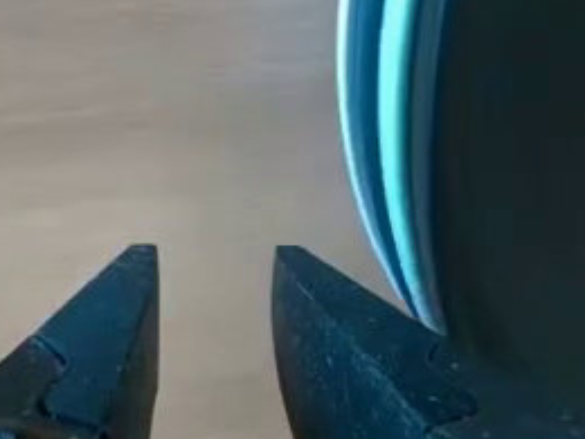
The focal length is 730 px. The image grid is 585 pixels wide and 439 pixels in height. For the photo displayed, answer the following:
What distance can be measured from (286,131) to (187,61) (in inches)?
1.04

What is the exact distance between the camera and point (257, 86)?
0.489 feet

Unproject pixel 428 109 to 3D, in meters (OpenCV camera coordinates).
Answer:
(0.021, -0.018, 0.121)

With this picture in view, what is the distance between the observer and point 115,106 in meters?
0.142

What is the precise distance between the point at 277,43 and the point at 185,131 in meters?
0.026

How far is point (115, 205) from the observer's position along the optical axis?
15.1cm

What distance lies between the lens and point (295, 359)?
96 mm

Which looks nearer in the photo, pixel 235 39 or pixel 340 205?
pixel 235 39

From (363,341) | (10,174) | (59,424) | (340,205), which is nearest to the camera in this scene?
(59,424)

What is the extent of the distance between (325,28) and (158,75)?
35 mm

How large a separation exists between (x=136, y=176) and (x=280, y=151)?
3.1 centimetres

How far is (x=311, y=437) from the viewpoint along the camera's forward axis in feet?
0.304

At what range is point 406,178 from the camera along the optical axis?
0.125 metres

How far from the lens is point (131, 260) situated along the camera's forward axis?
97mm

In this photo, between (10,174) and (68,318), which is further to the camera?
(10,174)

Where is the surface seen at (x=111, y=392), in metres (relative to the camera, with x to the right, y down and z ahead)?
(-0.016, 0.015, 0.063)

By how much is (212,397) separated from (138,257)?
91mm

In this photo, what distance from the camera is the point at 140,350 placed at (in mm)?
80

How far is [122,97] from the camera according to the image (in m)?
0.142

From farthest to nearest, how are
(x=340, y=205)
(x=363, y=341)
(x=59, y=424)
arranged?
1. (x=340, y=205)
2. (x=363, y=341)
3. (x=59, y=424)

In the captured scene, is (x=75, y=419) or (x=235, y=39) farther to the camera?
(x=235, y=39)

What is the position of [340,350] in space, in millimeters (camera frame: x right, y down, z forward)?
(5, 14, 82)

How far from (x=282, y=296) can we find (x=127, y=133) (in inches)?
2.42
